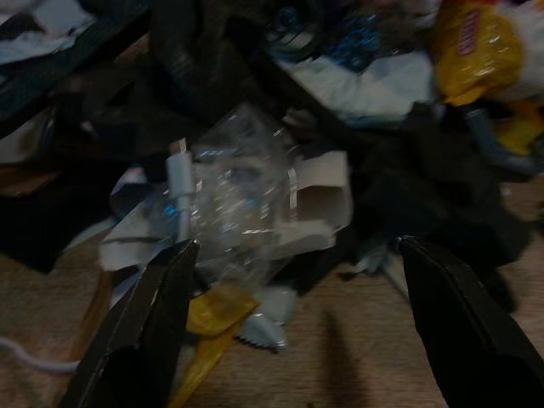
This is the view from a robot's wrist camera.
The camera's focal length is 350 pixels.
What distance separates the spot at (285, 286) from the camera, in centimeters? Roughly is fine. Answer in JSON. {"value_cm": 15}
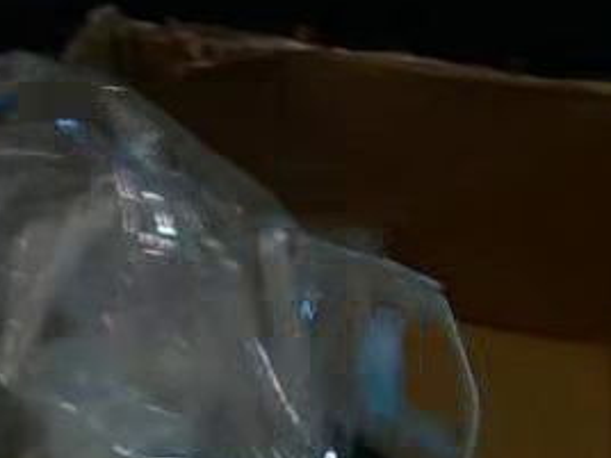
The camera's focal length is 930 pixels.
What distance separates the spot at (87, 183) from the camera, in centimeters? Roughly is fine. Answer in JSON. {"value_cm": 11}
